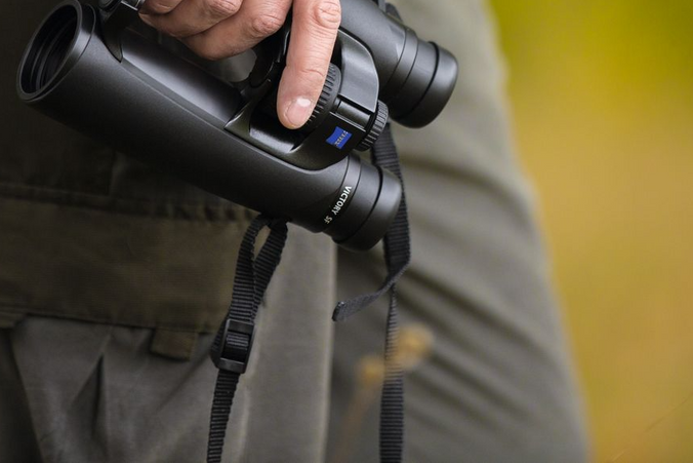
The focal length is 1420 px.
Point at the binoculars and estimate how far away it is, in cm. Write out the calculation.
Pixel: (227, 112)
Edges: (53, 9), (399, 182)
Size in the image = √((399 − 53)² + (182 − 9)²) = 387 px
Actual size ≈ 15.2 cm
Depth = focal length × actual size ÷ size in the image = 1420 × 15.2 ÷ 387 = 55.8 cm
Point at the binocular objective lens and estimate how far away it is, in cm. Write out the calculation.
Pixel: (48, 49)
Edges: (26, 93), (72, 7)
Size in the image = √((72 − 26)² + (93 − 7)²) = 98 px
Actual size ≈ 3.7 cm
Depth = focal length × actual size ÷ size in the image = 1420 × 3.7 ÷ 98 = 53.6 cm
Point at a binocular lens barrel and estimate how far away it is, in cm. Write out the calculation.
Pixel: (190, 129)
Edges: (27, 46), (385, 229)
Size in the image = √((385 − 27)² + (229 − 46)²) = 402 px
Actual size ≈ 15.7 cm
Depth = focal length × actual size ÷ size in the image = 1420 × 15.7 ÷ 402 = 55.5 cm
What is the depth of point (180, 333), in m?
0.608
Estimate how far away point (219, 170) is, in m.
0.559
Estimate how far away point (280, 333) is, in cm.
64.1
